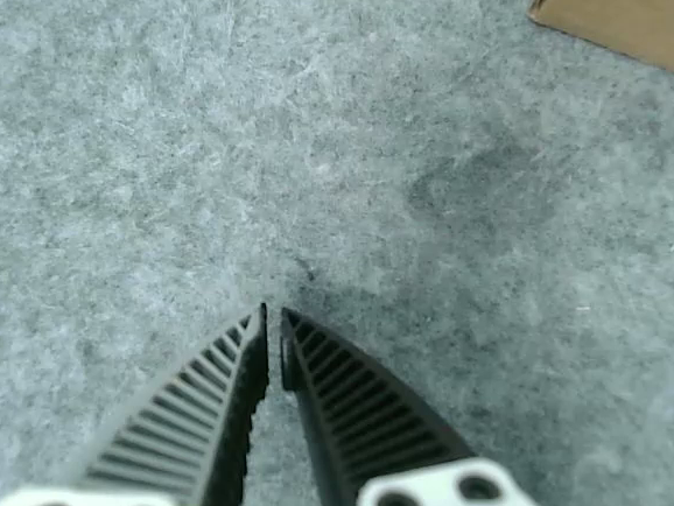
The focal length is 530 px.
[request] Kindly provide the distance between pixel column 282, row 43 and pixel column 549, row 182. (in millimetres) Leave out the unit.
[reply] 97
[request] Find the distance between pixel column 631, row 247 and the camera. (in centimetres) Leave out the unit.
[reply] 16.9
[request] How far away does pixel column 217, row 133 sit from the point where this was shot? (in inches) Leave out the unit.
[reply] 6.8
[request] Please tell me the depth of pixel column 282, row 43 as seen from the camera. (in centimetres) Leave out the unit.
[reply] 17.5
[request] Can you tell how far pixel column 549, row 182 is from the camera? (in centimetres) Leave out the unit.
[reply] 17.1
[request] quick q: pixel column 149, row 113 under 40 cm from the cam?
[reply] Yes
